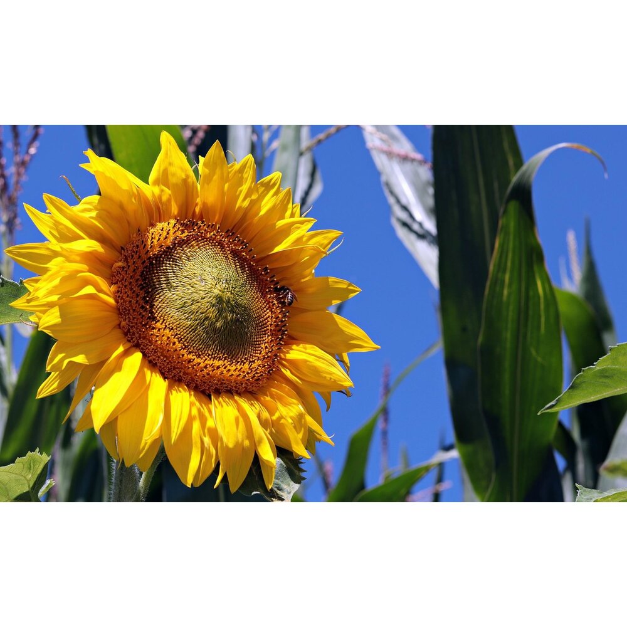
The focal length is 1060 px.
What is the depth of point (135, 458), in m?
0.578
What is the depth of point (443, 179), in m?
1.027
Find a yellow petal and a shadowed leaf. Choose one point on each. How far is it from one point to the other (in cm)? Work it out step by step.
Yellow petal: pixel (184, 437), depth ≈ 60.3 cm
Shadowed leaf: pixel (466, 269), depth ≈ 102.4 cm
Difference across the image ≈ 24.7 cm
Depth difference = 102.4 - 60.3 = 42.1 cm
Straight-line distance = √(difference across the image² + depth difference²) = √(24.7² + 42.1²) = 48.8 cm
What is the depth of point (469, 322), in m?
1.014
